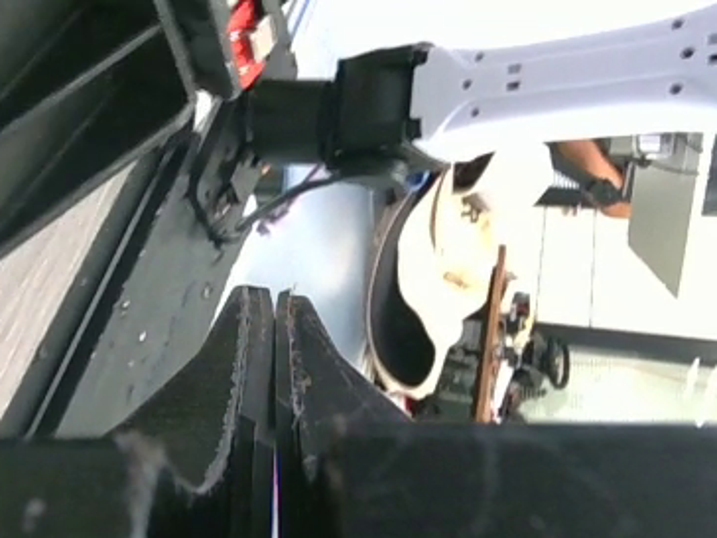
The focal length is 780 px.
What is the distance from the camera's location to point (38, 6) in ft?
0.410

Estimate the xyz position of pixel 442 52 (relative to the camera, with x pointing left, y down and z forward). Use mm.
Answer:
(-51, -134, 475)

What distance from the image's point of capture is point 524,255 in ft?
15.393

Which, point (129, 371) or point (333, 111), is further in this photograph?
point (333, 111)

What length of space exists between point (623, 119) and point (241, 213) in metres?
0.265

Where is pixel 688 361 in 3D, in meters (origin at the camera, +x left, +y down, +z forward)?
(-1.779, 0.493, 4.407)

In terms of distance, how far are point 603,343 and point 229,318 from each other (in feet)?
15.096

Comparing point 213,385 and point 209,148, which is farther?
point 209,148

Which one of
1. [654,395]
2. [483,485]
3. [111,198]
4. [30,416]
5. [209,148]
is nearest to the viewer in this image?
[483,485]

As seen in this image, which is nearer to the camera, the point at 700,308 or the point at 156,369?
the point at 156,369

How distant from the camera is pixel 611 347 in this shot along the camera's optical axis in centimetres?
448.0

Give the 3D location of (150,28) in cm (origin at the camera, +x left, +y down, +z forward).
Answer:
(3.7, -4.3, 13.3)

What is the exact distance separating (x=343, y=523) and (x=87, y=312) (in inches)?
15.73

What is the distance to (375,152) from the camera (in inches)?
19.50

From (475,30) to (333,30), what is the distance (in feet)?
0.550

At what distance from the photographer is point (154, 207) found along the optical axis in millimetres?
454

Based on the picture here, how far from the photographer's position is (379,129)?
1.607 ft

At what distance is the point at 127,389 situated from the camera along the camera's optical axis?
1.439 feet

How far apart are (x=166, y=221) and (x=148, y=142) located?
1.050 ft

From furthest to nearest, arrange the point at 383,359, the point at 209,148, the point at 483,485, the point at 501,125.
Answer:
the point at 383,359 > the point at 209,148 > the point at 501,125 > the point at 483,485

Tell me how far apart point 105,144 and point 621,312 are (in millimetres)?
4629

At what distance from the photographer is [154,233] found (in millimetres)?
452

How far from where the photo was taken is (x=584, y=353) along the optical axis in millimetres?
4472
